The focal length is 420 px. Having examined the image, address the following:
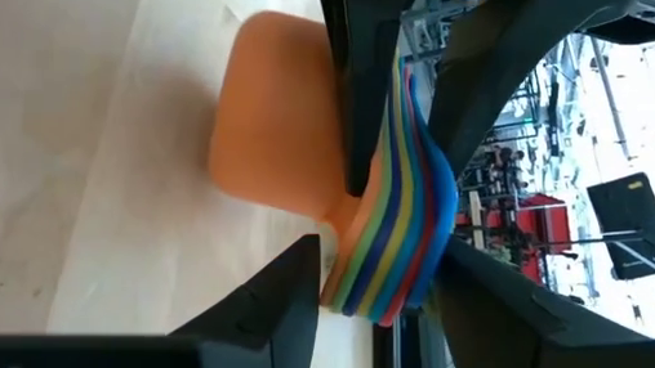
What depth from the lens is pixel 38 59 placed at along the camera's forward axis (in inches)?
4.77

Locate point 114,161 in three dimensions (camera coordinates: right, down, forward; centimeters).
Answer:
(-7.2, -0.8, 14.1)

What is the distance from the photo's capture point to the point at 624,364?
43 mm

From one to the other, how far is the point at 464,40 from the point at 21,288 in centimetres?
14.3

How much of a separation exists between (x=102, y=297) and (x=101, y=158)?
45 millimetres

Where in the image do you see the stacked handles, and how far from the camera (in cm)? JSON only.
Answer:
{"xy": [388, 247], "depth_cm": 9.4}

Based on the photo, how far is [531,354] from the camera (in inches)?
2.35

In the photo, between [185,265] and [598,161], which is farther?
[598,161]

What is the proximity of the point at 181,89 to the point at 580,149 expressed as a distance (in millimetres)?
4155

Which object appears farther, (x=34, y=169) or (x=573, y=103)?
(x=573, y=103)

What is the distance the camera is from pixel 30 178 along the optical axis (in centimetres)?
11.5

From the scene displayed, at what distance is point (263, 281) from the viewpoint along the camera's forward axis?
0.250 feet

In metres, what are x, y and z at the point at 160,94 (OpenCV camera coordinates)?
(-0.066, -0.036, 0.165)

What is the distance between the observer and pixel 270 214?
0.755ft

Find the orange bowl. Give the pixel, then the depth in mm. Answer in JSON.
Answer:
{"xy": [279, 125], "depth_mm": 127}

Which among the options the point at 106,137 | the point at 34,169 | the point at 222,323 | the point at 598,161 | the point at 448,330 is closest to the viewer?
the point at 222,323

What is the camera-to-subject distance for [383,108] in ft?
0.361

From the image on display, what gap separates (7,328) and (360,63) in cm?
11.3

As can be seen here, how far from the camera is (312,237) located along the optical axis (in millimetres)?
103
